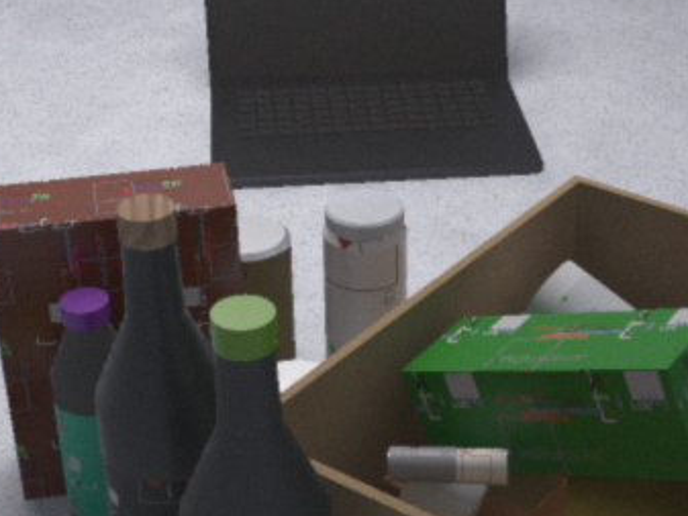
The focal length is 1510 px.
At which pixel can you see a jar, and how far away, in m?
(362,262), 1.079 m

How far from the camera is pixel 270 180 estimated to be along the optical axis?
4.722ft

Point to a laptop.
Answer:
(360,39)

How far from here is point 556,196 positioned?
1.063m

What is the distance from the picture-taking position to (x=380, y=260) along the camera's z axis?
1081mm

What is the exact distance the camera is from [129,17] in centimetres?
182.7

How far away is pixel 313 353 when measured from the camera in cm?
120.1

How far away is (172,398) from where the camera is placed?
810 millimetres

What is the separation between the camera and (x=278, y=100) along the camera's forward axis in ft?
5.198

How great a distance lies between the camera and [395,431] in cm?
97.4
